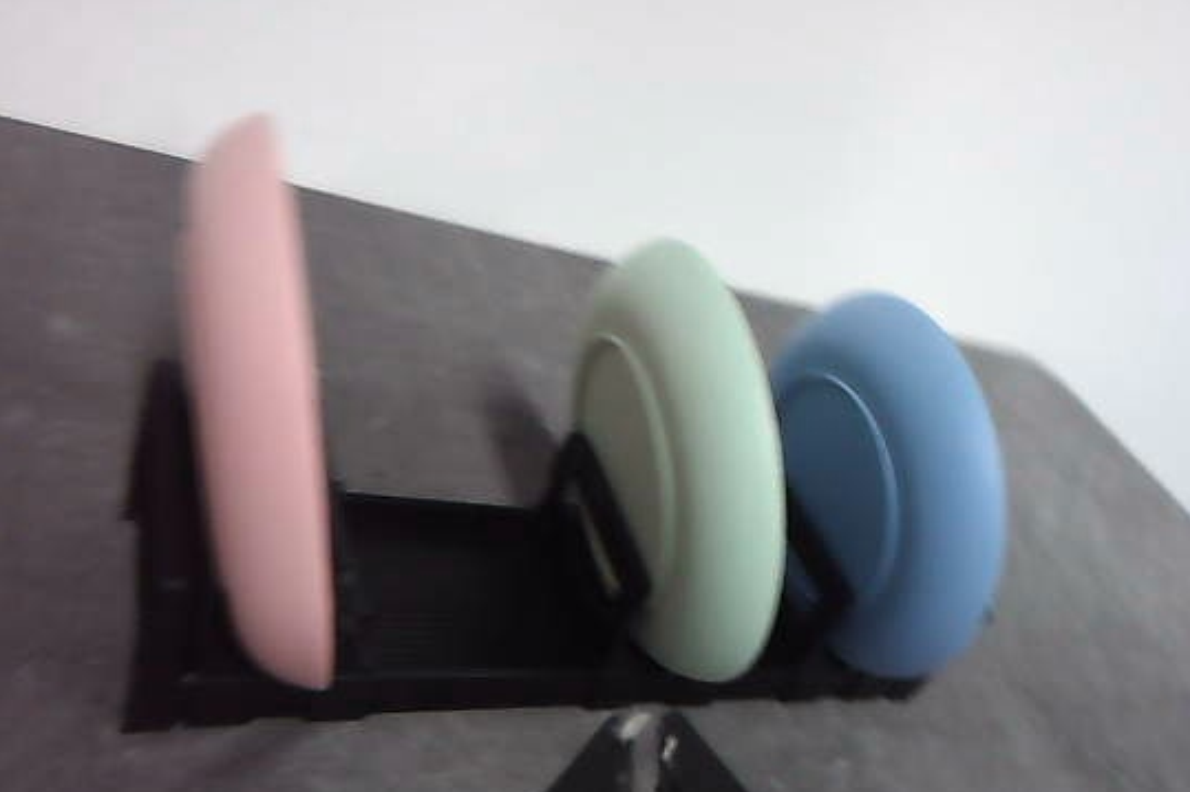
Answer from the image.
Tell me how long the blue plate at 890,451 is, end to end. 7.1 inches
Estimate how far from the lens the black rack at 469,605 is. 18.5 inches
